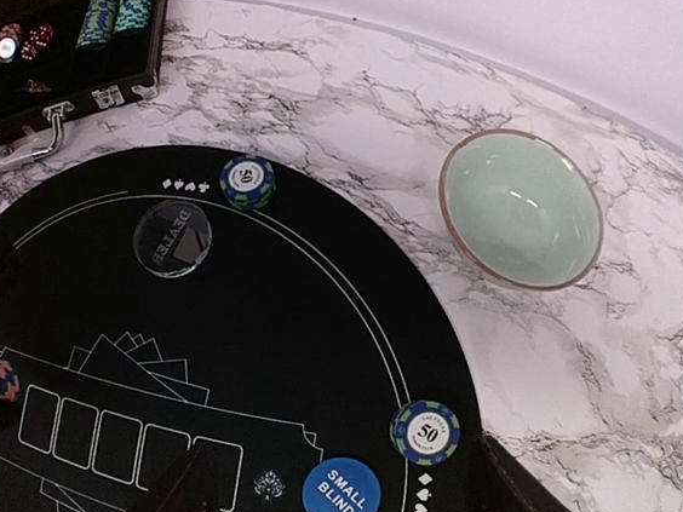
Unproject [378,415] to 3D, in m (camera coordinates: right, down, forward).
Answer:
(0.024, 0.102, 0.254)

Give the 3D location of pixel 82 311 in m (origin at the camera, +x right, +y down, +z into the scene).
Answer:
(-0.193, 0.042, 0.270)

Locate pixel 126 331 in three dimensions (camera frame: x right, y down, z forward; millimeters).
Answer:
(-152, 53, 267)

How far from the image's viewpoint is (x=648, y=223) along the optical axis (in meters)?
0.326

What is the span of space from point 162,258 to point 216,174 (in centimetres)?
8.1

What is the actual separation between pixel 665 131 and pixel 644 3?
17.3 centimetres

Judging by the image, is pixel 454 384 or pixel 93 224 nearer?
pixel 454 384

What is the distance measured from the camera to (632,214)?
0.328 m

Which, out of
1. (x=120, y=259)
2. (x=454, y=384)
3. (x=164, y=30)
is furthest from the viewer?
(x=164, y=30)

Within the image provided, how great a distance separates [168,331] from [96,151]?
0.190 meters

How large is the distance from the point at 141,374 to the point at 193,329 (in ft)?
0.162

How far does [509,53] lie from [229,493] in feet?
1.580

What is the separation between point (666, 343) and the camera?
0.280 metres

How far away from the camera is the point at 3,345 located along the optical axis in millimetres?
254

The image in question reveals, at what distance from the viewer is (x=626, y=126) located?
0.373 m

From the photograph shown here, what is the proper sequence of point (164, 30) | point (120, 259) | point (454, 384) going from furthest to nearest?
point (164, 30) > point (120, 259) > point (454, 384)

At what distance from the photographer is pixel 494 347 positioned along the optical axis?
27.6cm

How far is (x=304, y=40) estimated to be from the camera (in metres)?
0.391

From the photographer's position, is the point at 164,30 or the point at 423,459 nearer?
the point at 423,459

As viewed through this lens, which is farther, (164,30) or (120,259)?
(164,30)

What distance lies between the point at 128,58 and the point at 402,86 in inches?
10.66

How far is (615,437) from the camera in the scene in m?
0.250

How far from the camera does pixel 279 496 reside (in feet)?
0.756
